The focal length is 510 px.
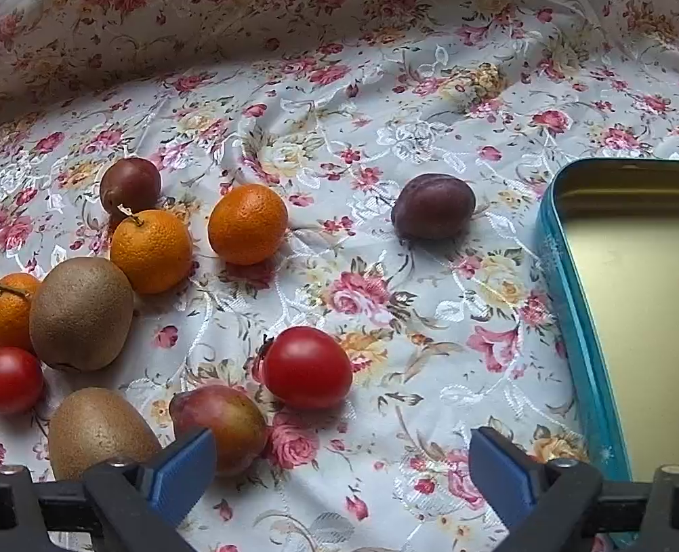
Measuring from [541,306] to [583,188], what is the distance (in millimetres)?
79

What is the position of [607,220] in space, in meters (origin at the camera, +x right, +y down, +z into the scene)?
(0.150, -0.034, 0.256)

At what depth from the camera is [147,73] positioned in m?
0.363

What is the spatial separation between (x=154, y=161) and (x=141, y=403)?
0.527 feet

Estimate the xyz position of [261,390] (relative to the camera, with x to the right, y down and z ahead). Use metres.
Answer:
(-0.033, 0.048, 0.211)

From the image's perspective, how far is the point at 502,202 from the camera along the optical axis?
266 mm

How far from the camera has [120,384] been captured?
0.217 metres

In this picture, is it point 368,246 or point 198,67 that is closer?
point 368,246

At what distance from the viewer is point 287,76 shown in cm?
33.5

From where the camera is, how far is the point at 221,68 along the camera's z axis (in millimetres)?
355

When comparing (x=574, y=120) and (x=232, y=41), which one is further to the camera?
(x=232, y=41)

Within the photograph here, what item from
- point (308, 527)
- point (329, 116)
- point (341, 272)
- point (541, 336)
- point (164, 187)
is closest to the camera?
point (308, 527)

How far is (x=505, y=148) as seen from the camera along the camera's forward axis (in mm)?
291

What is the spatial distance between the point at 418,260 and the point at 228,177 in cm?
11.8

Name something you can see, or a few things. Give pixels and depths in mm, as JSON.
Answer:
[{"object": "floral cloth", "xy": [410, 100], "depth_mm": 319}]

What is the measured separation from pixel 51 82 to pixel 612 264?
436mm

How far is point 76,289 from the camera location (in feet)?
0.649

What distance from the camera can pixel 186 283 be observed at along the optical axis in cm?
24.6
